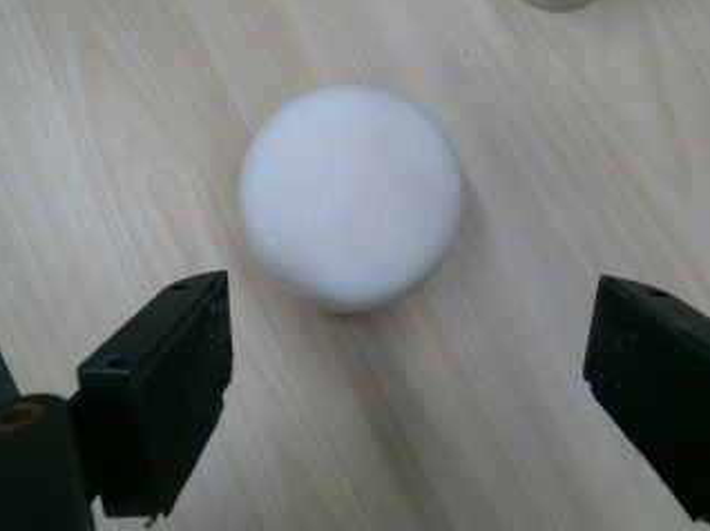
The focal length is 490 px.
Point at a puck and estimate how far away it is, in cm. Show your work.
Location: (349, 210)
Edge pixels: (272, 116), (430, 273)
Span in the image = √((430 - 272)² + (273 - 116)²) = 223 px
True span ≈ 6.4 cm
Depth = focal length × true span / span in the image = 490 × 6.4 / 223 = 14.1 cm
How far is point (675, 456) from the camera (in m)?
0.072
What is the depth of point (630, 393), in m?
0.082
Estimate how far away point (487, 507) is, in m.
0.165
